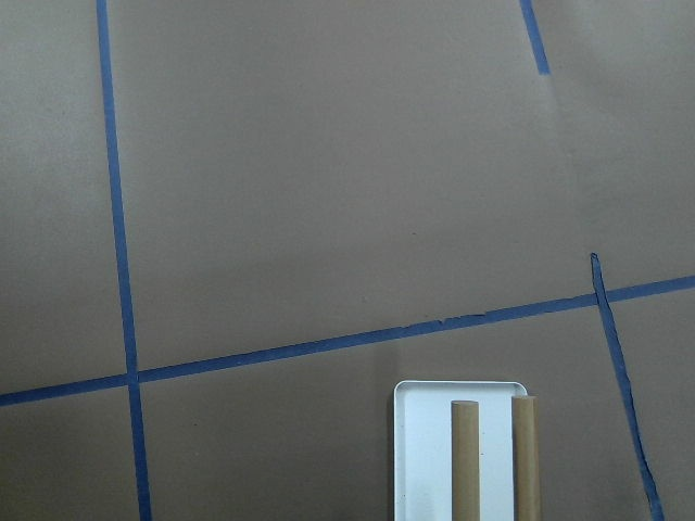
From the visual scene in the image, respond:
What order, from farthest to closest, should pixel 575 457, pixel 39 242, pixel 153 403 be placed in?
pixel 39 242
pixel 153 403
pixel 575 457

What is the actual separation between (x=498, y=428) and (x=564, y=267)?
0.473ft

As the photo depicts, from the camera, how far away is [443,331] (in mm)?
423

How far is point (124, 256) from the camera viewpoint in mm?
450

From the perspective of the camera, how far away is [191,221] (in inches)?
17.78

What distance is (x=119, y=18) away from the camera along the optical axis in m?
0.49

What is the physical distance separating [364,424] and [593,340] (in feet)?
0.66

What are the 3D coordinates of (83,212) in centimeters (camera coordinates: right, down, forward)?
(-24.1, -4.7, 45.9)

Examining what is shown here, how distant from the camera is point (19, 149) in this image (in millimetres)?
474

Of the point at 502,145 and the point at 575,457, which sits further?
the point at 502,145

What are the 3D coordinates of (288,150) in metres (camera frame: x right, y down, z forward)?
(-0.054, -0.103, 0.458)

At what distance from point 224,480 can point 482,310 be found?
25.4 cm

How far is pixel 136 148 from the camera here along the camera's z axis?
467mm

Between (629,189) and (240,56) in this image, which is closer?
(629,189)

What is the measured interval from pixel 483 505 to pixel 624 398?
0.14m

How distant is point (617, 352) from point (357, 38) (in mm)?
358

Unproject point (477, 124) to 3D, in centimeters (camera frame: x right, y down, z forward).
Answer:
(11.6, -12.5, 45.2)

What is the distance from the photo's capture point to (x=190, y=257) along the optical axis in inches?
17.56

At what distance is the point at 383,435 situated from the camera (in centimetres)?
41.1

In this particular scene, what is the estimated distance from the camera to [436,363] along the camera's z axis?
0.42 meters

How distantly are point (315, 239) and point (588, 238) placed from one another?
233mm

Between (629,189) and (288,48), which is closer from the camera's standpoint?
(629,189)

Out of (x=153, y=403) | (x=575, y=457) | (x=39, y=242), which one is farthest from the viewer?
(x=39, y=242)
